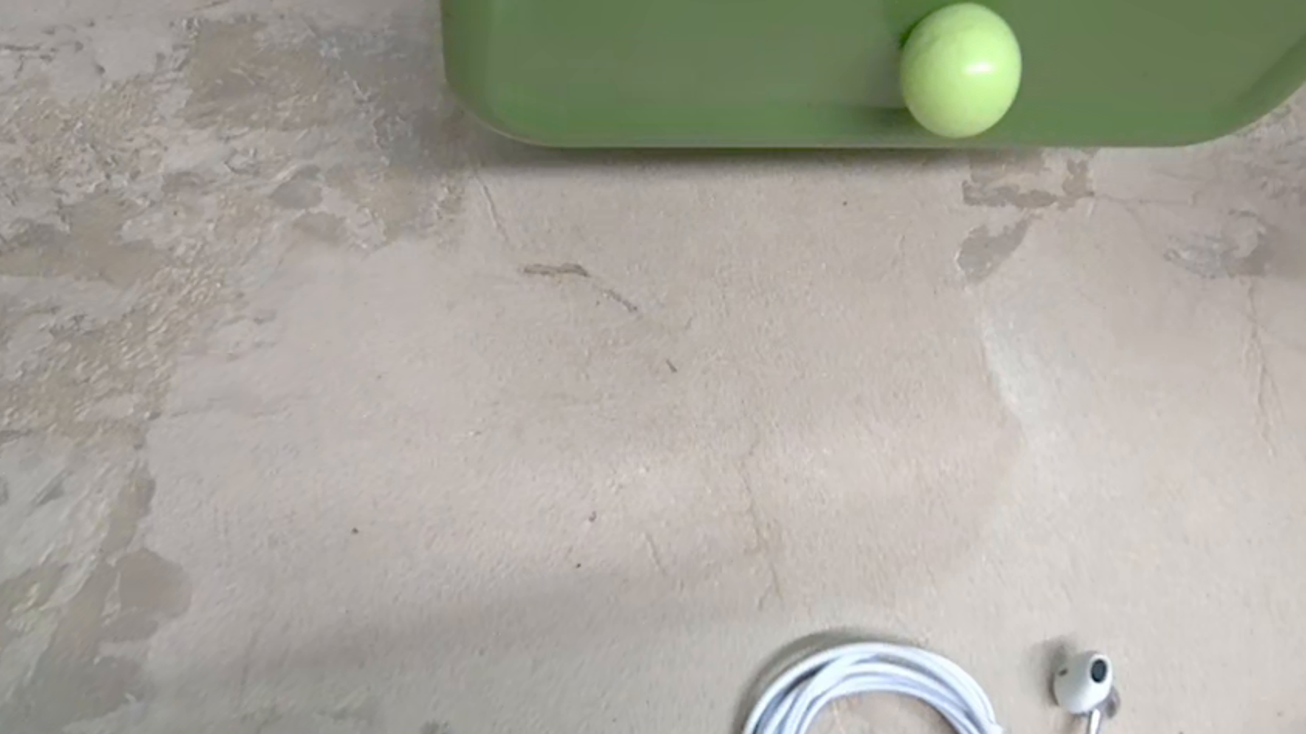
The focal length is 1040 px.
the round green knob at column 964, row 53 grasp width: 2.3 centimetres
